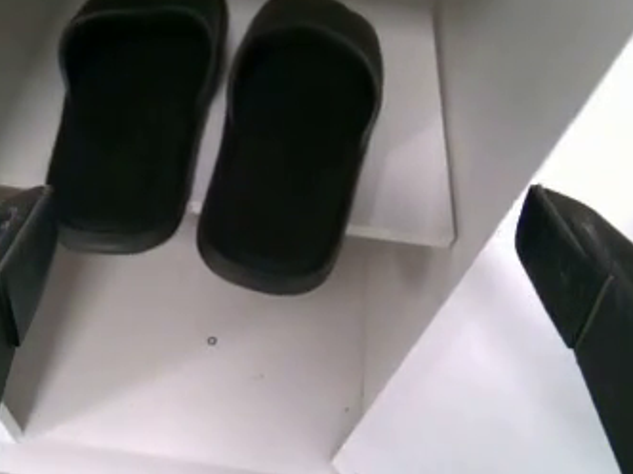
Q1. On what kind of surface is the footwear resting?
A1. A white shelf

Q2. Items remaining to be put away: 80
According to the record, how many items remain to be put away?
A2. 80 items

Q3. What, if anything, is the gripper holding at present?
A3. Nothing

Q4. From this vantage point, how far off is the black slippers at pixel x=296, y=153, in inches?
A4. 12.9 inches

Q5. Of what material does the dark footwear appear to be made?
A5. Rubber or foam

